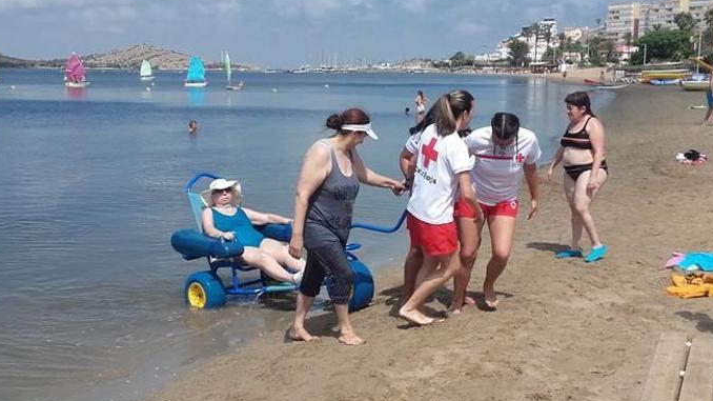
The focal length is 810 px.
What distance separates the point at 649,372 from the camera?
15.5ft

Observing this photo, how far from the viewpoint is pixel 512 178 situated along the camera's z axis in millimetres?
6080

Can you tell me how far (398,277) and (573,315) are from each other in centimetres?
270

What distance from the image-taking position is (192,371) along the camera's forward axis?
6112mm

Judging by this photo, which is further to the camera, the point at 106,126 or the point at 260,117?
the point at 260,117

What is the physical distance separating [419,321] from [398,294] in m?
1.50

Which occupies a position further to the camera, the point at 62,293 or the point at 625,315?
the point at 62,293

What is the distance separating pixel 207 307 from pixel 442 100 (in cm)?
327

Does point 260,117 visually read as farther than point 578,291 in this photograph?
Yes

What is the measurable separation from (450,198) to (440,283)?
0.67 meters

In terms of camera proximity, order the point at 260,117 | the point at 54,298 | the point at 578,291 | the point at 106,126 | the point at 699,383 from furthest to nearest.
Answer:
the point at 260,117
the point at 106,126
the point at 54,298
the point at 578,291
the point at 699,383

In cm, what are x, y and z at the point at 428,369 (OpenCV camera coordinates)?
(44, 104, 499)

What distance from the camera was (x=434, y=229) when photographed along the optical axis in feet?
18.3

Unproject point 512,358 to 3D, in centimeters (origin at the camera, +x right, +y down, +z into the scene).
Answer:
(98, 99, 511)

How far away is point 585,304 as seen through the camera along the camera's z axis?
248 inches

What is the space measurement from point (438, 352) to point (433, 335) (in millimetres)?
424

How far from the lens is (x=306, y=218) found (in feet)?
17.9

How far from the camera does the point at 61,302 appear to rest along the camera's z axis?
8050 mm

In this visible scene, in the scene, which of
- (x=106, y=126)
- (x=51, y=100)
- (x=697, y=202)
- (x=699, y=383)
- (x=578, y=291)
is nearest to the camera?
(x=699, y=383)

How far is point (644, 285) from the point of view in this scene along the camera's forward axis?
22.4 feet

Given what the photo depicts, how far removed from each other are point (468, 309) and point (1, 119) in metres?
38.9

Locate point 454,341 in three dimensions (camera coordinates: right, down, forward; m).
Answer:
(0.66, 0.95, 5.52)

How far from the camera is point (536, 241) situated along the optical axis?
9473mm
